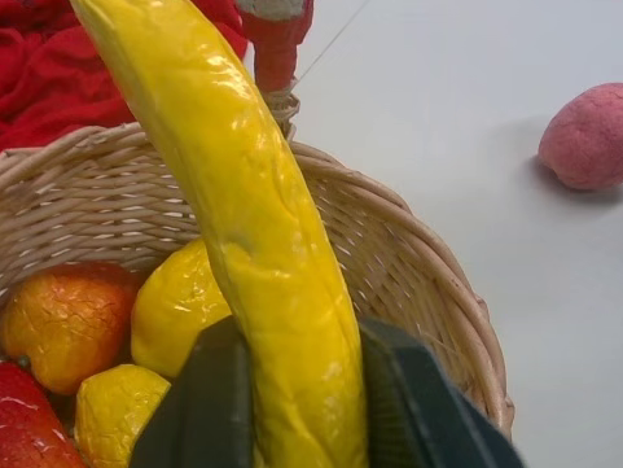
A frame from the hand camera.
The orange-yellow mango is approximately 2.1 in in width.
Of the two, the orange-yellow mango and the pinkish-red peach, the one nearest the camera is the orange-yellow mango.
